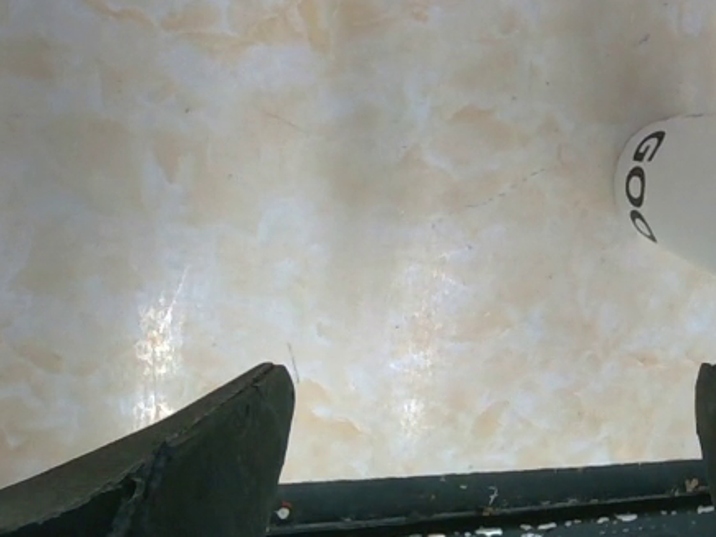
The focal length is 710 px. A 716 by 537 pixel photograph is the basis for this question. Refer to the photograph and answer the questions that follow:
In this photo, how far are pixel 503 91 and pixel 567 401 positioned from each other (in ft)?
0.550

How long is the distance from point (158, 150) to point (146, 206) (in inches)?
0.87

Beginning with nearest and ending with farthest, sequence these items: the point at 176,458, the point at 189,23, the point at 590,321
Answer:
the point at 176,458, the point at 189,23, the point at 590,321

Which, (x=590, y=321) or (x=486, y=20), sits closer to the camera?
(x=486, y=20)

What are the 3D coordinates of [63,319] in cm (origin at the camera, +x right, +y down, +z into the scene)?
(-11.2, 2.0, 29.9)

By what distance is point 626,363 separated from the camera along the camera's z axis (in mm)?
375

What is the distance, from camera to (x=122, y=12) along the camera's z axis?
27.9cm

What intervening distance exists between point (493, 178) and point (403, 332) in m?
0.084

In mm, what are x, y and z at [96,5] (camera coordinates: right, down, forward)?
(-91, -93, 276)

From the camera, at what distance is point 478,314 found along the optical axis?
13.57 inches

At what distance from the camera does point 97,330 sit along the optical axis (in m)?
0.303

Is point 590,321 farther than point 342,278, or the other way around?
point 590,321

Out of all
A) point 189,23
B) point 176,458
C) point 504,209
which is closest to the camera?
point 176,458

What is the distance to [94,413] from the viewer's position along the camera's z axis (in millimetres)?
310

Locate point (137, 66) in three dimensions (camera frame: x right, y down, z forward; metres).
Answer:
(-0.080, -0.075, 0.284)

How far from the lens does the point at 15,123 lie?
0.280 meters

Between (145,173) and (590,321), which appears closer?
(145,173)

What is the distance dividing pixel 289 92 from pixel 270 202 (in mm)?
45

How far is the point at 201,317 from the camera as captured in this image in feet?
1.023

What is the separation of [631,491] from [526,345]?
13.1 centimetres

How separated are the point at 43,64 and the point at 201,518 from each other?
0.217m

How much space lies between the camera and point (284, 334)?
1.058ft

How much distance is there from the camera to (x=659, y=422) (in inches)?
15.41
